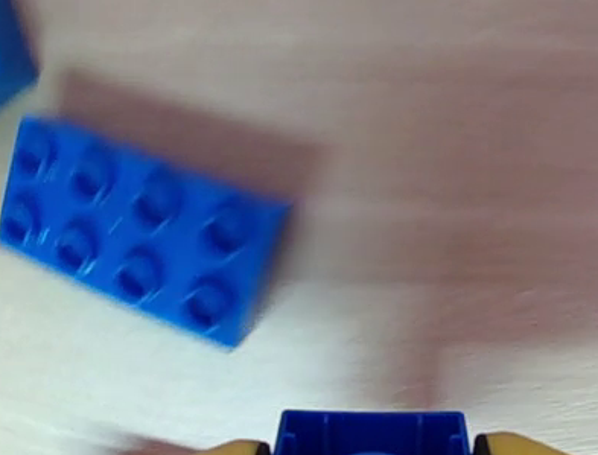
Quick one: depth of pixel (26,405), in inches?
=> 6.6
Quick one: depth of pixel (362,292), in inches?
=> 5.6
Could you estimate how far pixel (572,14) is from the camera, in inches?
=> 4.9
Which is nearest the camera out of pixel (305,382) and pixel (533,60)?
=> pixel (533,60)
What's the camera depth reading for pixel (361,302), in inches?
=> 5.6
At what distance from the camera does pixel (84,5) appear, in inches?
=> 5.8
